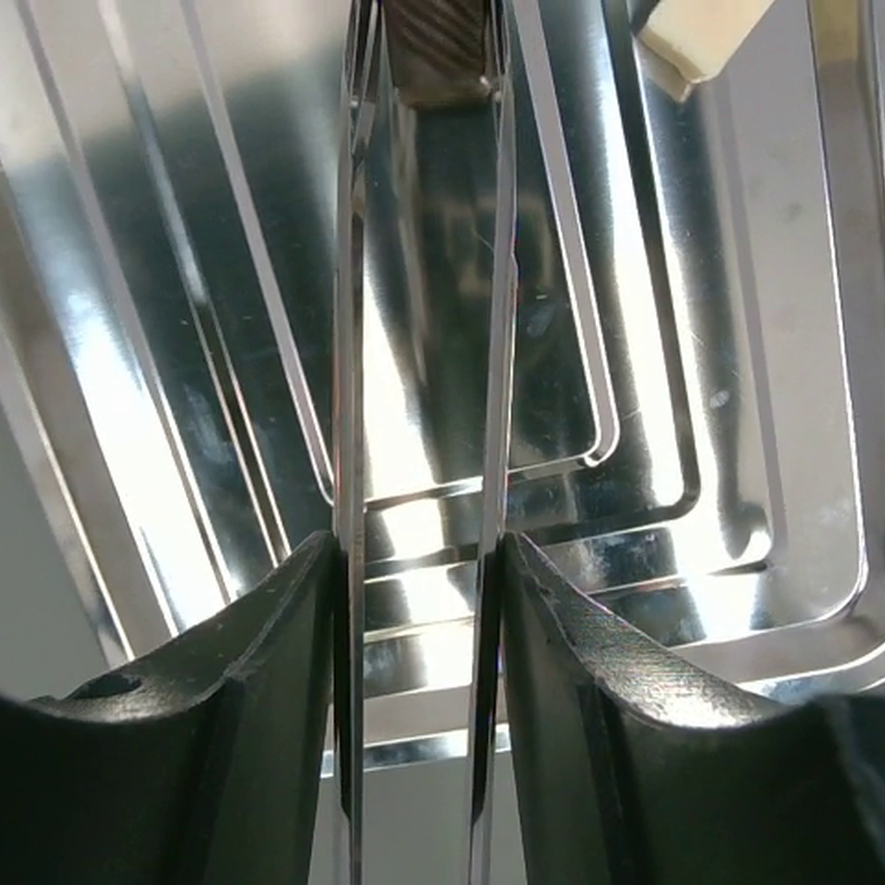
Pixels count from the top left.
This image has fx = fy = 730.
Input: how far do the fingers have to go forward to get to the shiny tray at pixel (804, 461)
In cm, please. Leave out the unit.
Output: 5.0
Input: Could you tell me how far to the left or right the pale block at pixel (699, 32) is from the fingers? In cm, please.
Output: right: 6.5
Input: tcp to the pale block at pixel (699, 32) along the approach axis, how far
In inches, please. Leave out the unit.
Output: 3.9
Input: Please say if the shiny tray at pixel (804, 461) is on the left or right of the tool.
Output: right
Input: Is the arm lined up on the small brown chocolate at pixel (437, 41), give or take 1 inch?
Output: No.
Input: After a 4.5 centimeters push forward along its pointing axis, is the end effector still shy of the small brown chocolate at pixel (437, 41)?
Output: Yes.
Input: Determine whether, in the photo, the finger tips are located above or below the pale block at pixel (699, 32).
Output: Below.
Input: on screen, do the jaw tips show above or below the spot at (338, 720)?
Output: Above.
